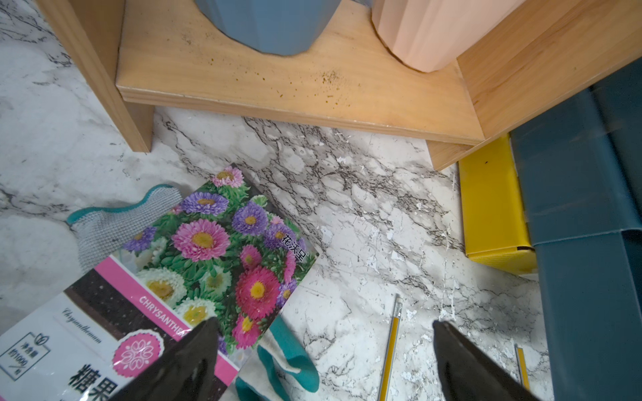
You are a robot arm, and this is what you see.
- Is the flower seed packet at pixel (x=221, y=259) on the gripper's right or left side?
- Left, that's it.
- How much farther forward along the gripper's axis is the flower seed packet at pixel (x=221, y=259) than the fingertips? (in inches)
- Still 2.9 in.
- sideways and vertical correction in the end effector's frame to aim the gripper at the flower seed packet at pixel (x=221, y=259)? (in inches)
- It's 3.1 in to the left and 1.0 in down.
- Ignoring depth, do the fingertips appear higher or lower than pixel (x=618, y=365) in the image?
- In the image, the fingertips appear higher than pixel (x=618, y=365).
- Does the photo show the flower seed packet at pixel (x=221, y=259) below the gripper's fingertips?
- No.
